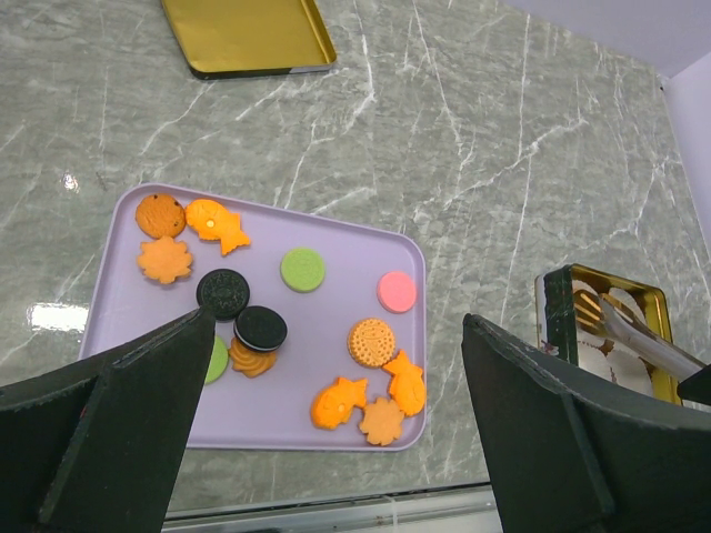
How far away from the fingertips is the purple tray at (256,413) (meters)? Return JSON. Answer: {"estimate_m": 0.262}
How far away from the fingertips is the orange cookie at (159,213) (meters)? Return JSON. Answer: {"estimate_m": 0.298}
